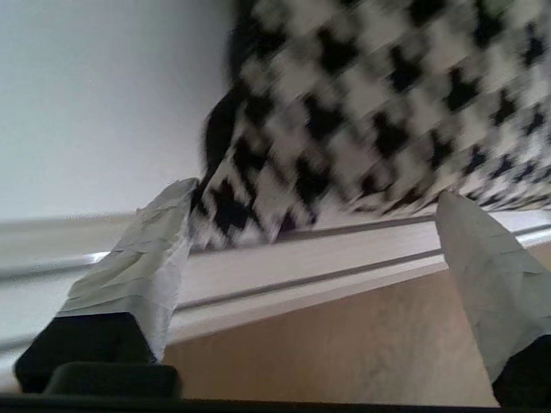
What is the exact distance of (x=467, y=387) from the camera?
2.503 ft

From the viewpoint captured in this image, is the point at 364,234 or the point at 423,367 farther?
the point at 423,367

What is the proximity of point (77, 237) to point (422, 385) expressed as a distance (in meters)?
0.643

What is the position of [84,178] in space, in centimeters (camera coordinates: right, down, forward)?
(-9.6, -1.4, 18.9)

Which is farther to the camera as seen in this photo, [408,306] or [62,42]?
[408,306]

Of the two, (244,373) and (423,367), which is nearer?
(244,373)

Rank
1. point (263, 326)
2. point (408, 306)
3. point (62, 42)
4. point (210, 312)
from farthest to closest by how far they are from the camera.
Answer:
1. point (408, 306)
2. point (263, 326)
3. point (210, 312)
4. point (62, 42)

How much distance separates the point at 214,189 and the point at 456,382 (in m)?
0.785

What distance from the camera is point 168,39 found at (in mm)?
185

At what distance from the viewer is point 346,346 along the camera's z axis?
1.563ft

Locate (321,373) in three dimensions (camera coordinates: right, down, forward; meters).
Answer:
(0.058, 0.211, 0.465)

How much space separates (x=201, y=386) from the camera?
362mm

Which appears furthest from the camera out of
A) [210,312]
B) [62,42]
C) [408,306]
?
[408,306]

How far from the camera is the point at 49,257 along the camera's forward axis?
0.193 m

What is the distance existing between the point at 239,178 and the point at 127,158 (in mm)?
92

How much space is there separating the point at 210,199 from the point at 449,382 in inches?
29.57

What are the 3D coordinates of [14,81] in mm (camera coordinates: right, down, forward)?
(-111, -53, 161)

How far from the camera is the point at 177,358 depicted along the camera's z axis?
33.5 cm

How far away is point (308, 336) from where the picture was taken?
0.428m

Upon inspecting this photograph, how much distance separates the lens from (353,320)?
46.7cm

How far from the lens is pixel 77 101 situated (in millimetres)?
176

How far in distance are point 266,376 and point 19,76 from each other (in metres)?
0.362
